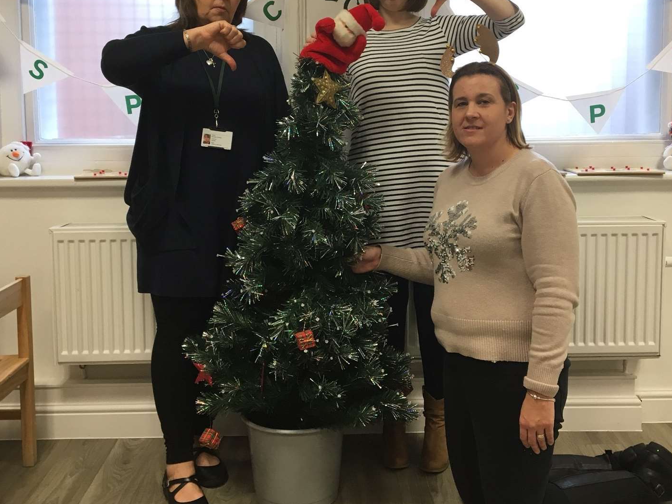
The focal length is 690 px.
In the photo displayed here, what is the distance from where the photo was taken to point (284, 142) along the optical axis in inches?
67.8

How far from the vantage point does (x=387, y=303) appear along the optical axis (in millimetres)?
1900

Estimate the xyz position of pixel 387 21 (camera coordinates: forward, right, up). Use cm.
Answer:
(192, 14, 64)

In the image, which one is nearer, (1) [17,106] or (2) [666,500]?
(2) [666,500]

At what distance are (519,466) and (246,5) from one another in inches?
55.5

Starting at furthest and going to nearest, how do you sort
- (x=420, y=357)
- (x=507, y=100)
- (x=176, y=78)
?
(x=420, y=357) > (x=176, y=78) > (x=507, y=100)

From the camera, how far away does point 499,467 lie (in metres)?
1.57

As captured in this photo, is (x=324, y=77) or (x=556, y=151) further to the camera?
(x=556, y=151)

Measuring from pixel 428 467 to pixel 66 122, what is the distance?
67.2 inches

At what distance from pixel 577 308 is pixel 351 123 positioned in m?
1.04

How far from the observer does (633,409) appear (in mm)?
2344

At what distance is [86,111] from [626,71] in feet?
6.38

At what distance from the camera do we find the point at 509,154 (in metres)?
1.55

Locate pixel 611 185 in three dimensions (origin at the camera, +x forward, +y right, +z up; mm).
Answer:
(2295, 926, 225)

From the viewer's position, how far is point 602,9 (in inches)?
95.6

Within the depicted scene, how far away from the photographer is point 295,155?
1.71 m

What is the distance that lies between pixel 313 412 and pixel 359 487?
362mm

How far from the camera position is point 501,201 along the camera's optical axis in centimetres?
150

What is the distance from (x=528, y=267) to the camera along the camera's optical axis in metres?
1.47

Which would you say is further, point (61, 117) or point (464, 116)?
point (61, 117)

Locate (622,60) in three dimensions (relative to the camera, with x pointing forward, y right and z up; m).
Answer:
(2.46, 1.04, 0.70)

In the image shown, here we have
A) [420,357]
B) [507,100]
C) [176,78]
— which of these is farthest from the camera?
[420,357]

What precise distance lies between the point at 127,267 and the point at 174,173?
0.53 m
